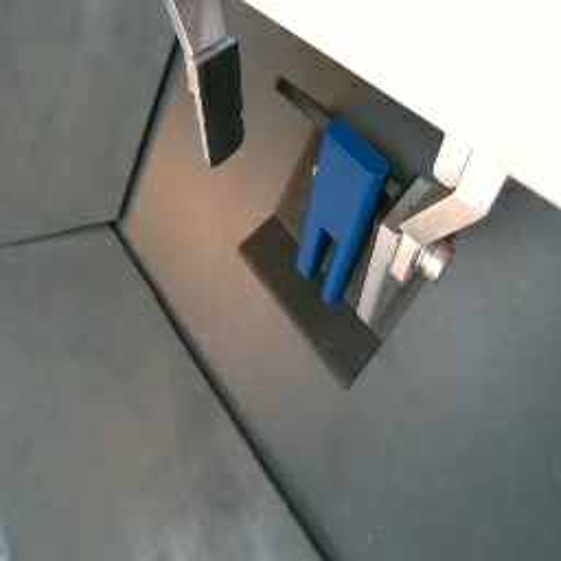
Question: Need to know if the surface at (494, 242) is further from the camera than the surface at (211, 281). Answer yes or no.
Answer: No

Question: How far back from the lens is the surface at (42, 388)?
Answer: 34.8 cm

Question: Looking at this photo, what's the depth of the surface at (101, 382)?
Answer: 35.0 cm

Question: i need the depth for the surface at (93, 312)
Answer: 37.7 cm

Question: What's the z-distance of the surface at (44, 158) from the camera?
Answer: 37.2 cm

